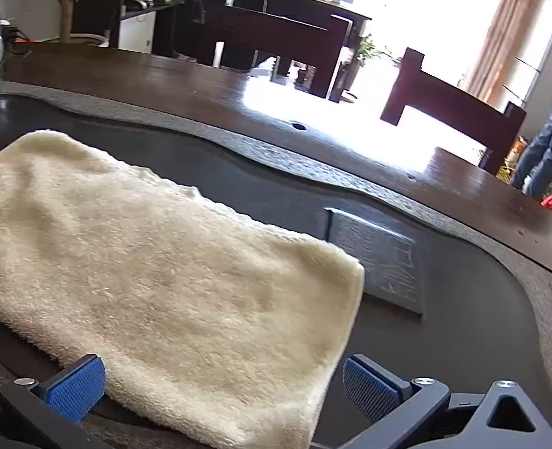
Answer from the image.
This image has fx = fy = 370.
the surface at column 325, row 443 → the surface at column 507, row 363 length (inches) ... 7.8
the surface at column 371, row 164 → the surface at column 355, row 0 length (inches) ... 104.4
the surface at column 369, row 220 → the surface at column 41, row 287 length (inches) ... 11.4
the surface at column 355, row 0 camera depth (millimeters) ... 2456
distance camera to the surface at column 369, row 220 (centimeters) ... 35.9
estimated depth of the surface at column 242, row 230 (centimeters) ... 29.0
